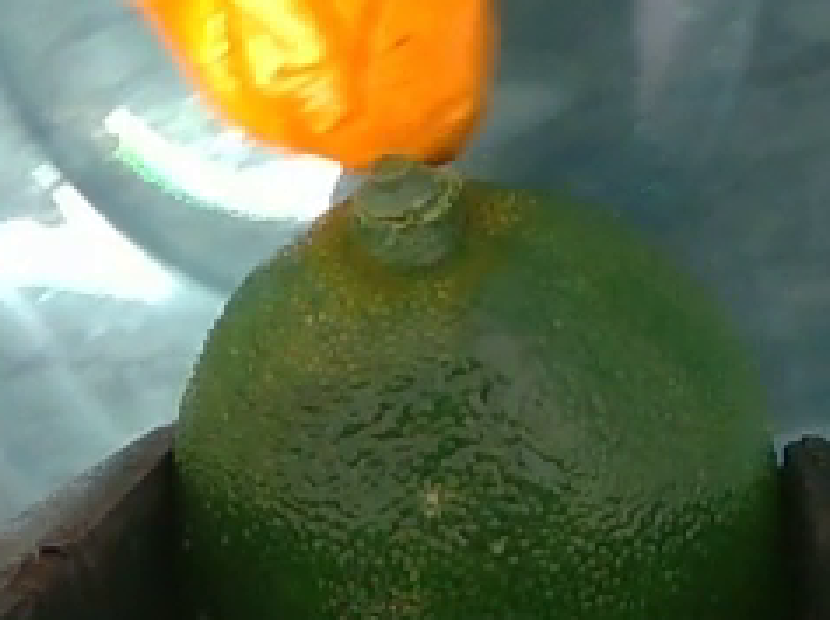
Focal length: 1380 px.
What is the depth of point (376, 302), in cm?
12.3
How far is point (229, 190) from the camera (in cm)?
18.2
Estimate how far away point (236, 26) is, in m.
0.130
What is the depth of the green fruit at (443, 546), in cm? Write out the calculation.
Physical size ≈ 5.5 cm
Edge pixels: (186, 563), (780, 526)
Size in the image = √((780 − 186)² + (563 − 526)²) = 595 px
Distance from the camera = focal length × physical size / size in the image = 1380 × 5.5 / 595 = 12.8 cm
